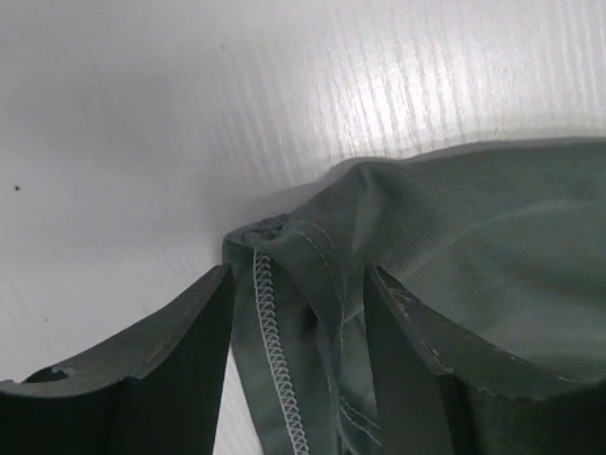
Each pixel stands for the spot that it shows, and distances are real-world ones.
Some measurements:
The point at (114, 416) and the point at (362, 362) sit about 0.139 m from each other.
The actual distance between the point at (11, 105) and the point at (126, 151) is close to 0.037 m.
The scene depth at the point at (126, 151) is 0.168 m.
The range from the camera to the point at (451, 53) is 0.170 m.
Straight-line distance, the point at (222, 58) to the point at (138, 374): 0.115 m.
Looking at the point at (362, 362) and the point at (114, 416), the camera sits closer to the point at (114, 416).
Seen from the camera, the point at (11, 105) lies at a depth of 0.159 m.
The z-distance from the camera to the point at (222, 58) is 0.162 m.
